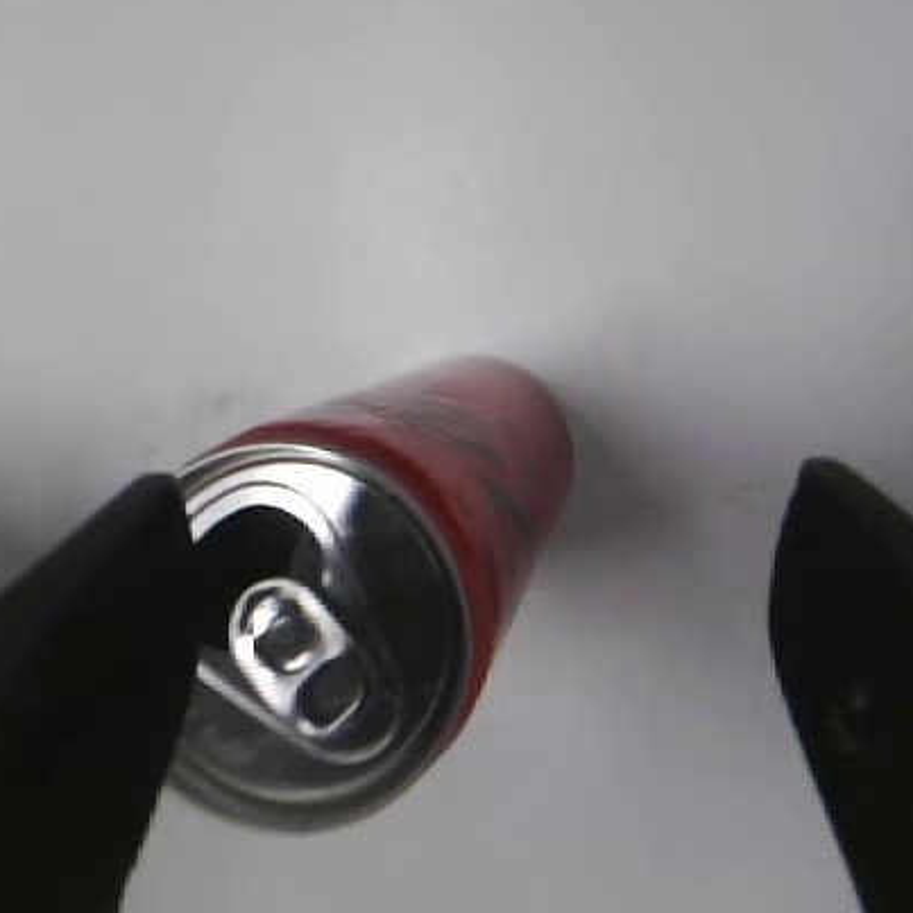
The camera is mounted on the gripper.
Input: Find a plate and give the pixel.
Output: I don't see any plate in this image.
Input: Find the can and give the pixel.
Output: (363, 585)
